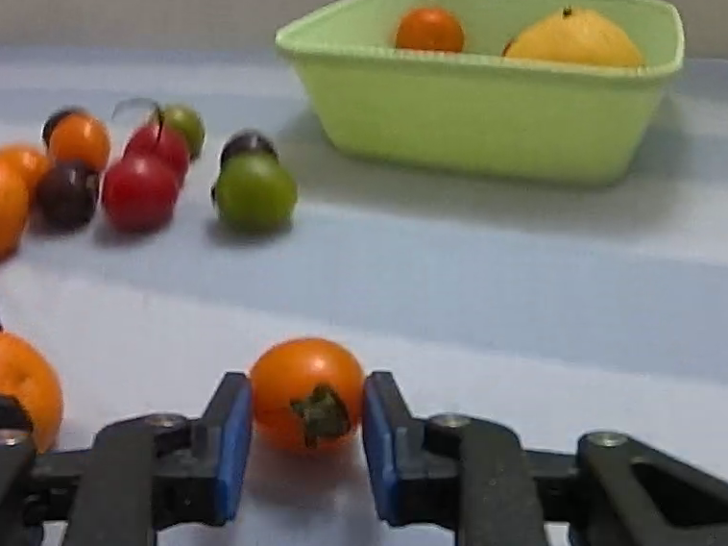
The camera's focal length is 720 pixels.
Question: To carry something from the red fruit seen at (141, 190) over to the large yellow fruit seen at (590, 38), which direction in the camera image does the arm travel, left or right?
A. right B. left
Answer: A

Question: Say the light green basket seen at (483, 112) is blown rightward. Does it drift toward the middle or the edge of the image?
A. the middle B. the edge
Answer: B

Question: Suppose a gust pushed the large yellow fruit seen at (590, 38) leftward in the camera's view. Would that bring it nearer to the red fruit seen at (141, 190) side to side?
A. no B. yes
Answer: B

Question: If y coordinates were measured upward from the bottom edge of the photo, which of the red fruit seen at (141, 190) or the large yellow fruit seen at (590, 38) would have the smaller y?
A. the red fruit B. the large yellow fruit
Answer: A

